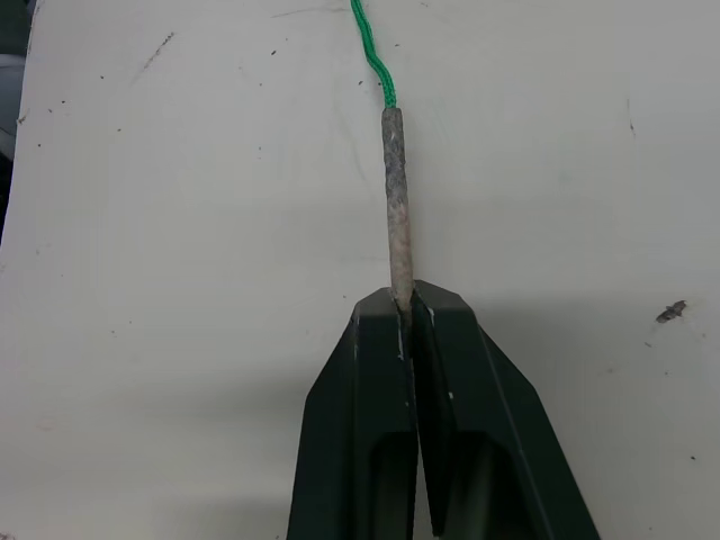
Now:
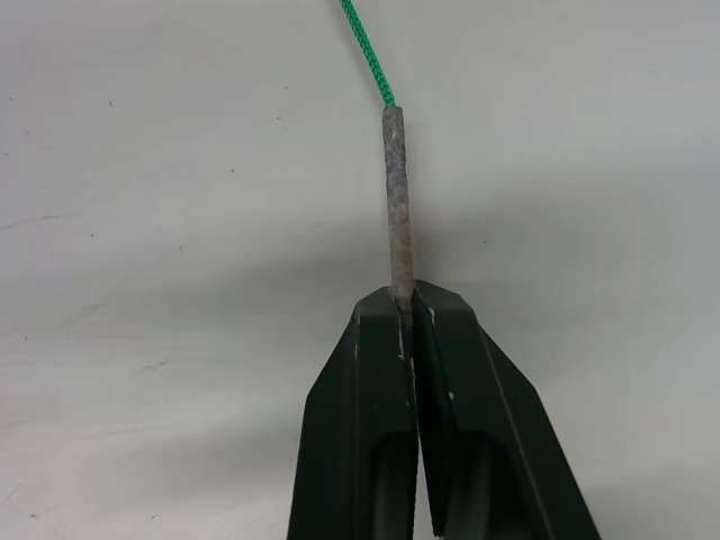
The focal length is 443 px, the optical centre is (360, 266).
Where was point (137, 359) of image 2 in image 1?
out of view
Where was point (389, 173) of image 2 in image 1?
moved
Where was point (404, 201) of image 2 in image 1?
moved
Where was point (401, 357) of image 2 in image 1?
on the gripper
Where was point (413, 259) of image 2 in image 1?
moved
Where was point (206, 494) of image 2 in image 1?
out of view
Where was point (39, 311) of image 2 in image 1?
out of view
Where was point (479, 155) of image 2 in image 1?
out of view
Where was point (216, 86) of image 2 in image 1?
out of view
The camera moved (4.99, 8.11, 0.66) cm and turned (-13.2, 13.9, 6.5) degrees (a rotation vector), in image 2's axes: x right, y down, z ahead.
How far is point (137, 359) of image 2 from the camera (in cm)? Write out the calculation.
Match in image 1: out of view, so can't triangulate
Estimated depth ~ 10.0 cm
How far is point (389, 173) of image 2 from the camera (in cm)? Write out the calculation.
Match in image 1: it moved, so can't triangulate
Estimated depth ~ 9.7 cm
